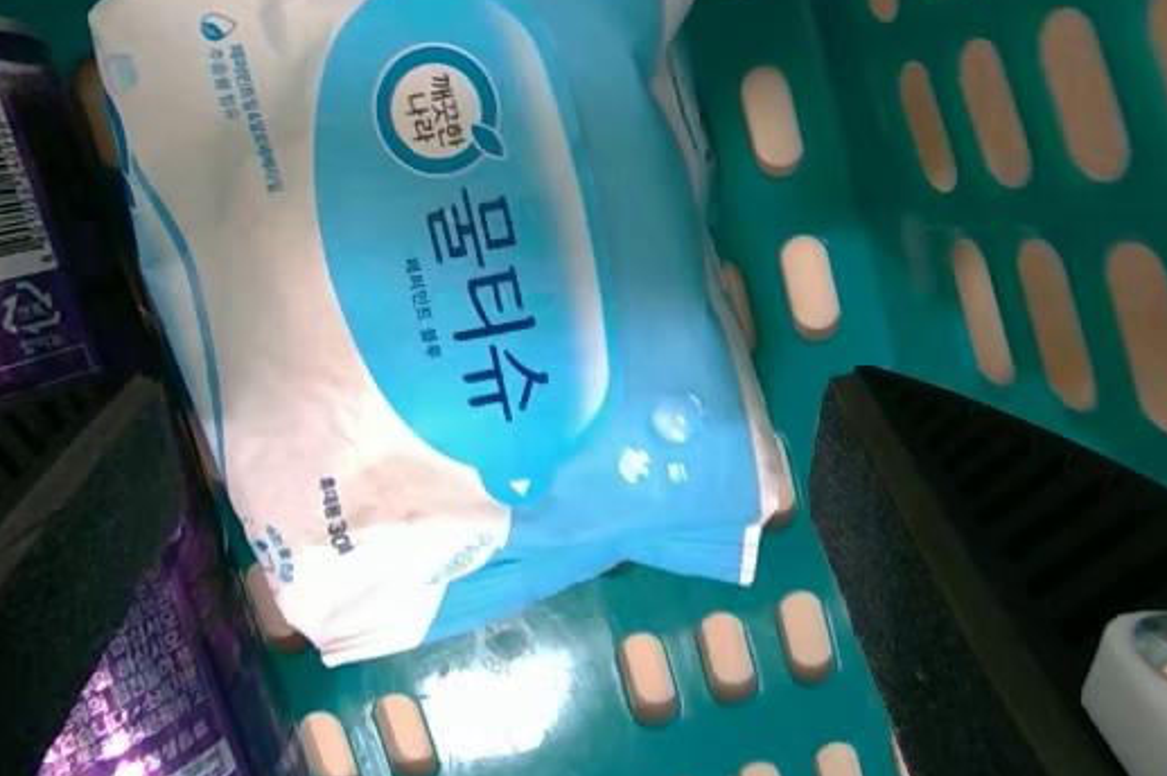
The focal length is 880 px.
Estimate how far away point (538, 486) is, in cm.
14.7
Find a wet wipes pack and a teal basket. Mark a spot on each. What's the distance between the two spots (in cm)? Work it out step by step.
Wet wipes pack: at (405, 116), depth ≈ 13.6 cm
Teal basket: at (992, 68), depth ≈ 13.1 cm
Offset in the image plane ≈ 8.9 cm
Depth offset = 13.6 - 13.1 = 0.5 cm
Total distance = sqrt(offset in the image plane^2 + depth offset^2) = sqrt(8.9^2 + 0.5^2) = 8.9 cm
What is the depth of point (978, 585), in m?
0.08
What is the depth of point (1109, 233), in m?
0.12
